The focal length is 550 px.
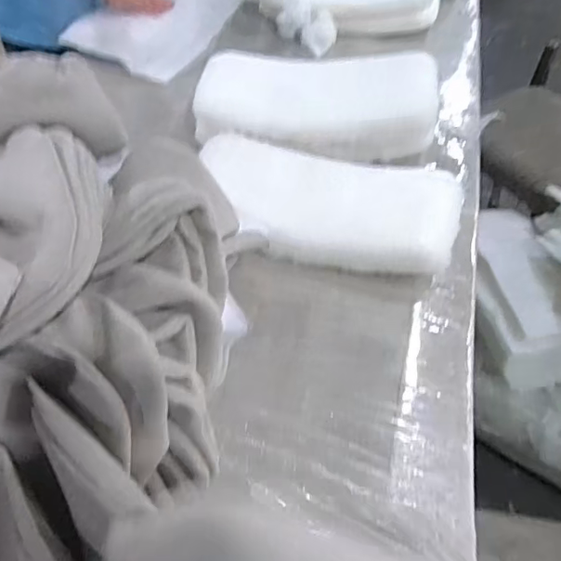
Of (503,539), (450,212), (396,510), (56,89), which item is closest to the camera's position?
(56,89)

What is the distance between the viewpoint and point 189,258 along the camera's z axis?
543 millimetres

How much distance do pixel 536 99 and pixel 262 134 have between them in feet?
3.478

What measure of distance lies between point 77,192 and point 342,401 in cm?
46.5

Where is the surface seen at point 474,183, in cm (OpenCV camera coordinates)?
(37.1, -18.6, 105.2)

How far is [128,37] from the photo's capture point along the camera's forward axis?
1.314 m

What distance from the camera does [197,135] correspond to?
1075 mm

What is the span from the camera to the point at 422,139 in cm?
102.7

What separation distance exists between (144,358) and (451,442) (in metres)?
0.470

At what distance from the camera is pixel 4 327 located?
0.398 metres

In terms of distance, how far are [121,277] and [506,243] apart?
113.8 cm

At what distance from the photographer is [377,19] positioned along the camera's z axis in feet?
4.356

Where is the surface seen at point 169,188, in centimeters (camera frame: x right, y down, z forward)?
(-10.3, -8.6, 50.6)

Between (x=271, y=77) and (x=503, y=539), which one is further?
(x=503, y=539)

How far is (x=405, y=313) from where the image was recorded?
2.775 feet

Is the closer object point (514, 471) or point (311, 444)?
point (311, 444)

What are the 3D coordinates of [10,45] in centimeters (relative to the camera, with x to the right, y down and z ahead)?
(-68.7, -59.6, 138.2)

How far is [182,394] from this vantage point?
481 millimetres

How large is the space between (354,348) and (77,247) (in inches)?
18.42

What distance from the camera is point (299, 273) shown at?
89.8 centimetres

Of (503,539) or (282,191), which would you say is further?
(503,539)

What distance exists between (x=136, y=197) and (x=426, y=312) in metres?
0.515

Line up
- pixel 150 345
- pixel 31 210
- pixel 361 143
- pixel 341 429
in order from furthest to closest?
pixel 361 143 > pixel 341 429 > pixel 150 345 > pixel 31 210
